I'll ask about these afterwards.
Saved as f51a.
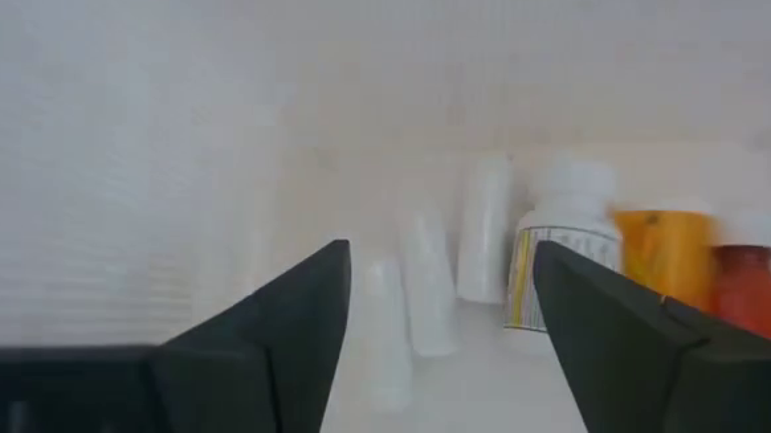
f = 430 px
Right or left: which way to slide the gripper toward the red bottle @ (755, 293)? Right.
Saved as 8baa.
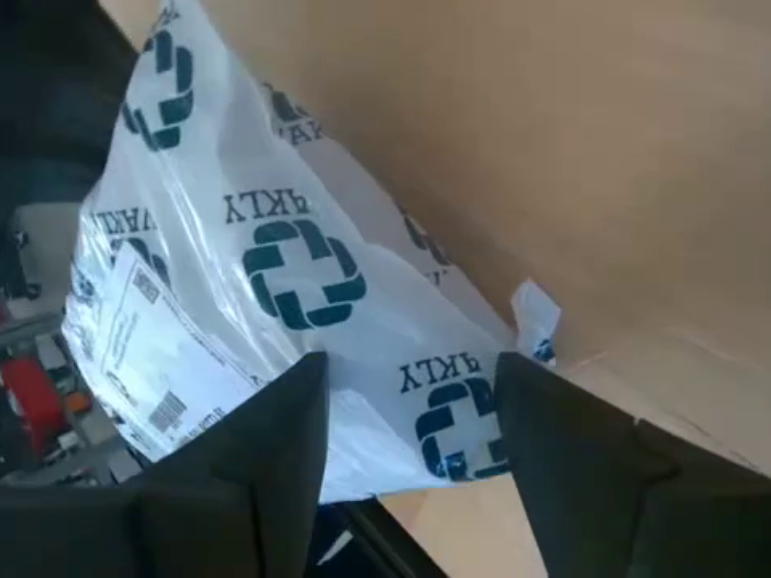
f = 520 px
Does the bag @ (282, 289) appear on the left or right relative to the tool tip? Left.
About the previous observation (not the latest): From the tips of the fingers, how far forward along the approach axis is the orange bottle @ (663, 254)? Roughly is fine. Approx. 9 cm.
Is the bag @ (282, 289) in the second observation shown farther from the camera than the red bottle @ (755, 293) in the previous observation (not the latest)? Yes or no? No.
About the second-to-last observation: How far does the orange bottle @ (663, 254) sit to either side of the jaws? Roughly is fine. Right: 12 cm.
